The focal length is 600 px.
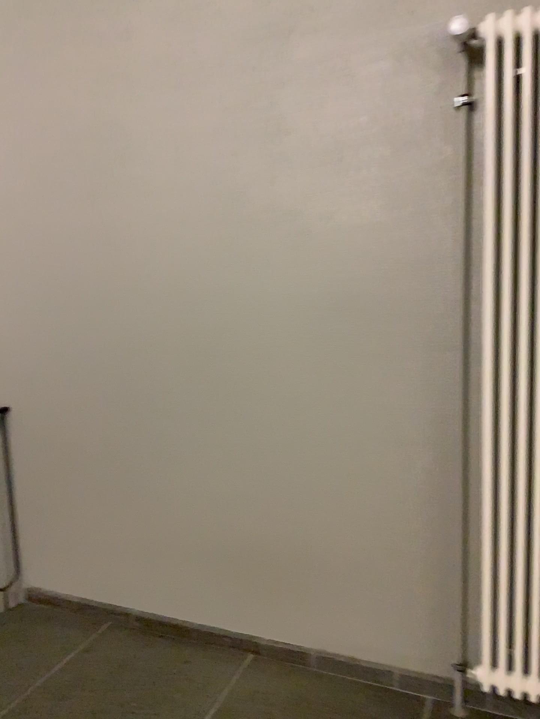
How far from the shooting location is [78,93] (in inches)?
91.9

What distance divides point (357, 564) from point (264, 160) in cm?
146

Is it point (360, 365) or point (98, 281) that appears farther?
point (98, 281)

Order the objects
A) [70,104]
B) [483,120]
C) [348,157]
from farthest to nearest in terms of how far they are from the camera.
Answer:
[70,104]
[348,157]
[483,120]

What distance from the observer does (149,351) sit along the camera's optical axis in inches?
93.0

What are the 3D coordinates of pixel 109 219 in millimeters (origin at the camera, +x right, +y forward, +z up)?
(-626, 2350, 522)

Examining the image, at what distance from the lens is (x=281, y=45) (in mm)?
1975

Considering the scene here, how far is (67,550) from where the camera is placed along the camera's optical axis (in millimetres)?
2684

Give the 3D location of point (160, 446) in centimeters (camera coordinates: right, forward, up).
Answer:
(-44, 240, -38)

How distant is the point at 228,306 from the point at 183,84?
81cm

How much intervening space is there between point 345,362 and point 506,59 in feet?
3.29

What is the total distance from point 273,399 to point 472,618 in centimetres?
97

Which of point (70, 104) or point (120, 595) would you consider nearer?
point (70, 104)

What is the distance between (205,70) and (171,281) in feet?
2.48

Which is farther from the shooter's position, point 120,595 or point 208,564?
point 120,595

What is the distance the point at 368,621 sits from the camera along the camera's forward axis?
2.12m

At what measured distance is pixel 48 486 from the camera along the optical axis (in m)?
2.69

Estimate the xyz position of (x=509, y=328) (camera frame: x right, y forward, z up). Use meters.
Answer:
(0.70, 1.74, 0.07)

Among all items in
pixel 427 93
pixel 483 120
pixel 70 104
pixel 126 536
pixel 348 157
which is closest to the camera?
pixel 483 120

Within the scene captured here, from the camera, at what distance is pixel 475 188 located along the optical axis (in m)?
1.71

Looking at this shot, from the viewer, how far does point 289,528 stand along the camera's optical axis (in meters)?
2.21

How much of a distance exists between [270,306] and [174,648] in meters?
1.40

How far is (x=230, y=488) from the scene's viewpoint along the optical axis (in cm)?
229
